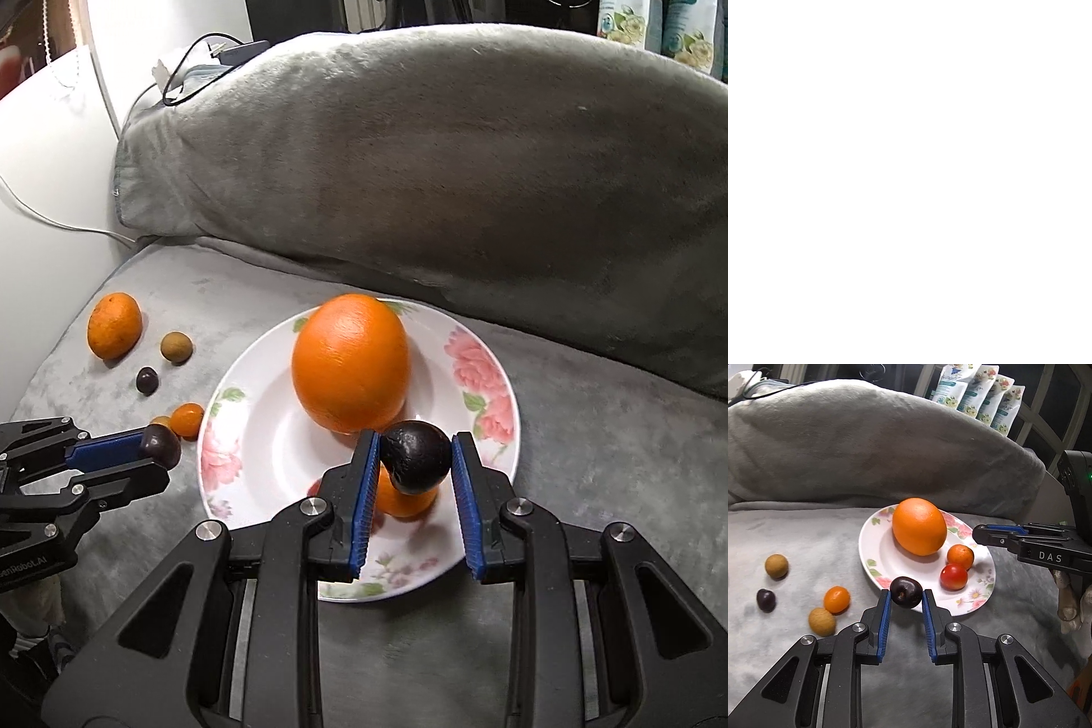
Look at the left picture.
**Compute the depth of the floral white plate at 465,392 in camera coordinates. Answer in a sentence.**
The camera is separated from the floral white plate at 465,392 by 0.190 meters.

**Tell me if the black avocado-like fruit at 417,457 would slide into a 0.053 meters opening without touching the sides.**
Yes

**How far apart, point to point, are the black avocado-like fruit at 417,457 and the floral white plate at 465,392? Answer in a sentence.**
Measured in 3D, the distance from the black avocado-like fruit at 417,457 to the floral white plate at 465,392 is 0.082 meters.

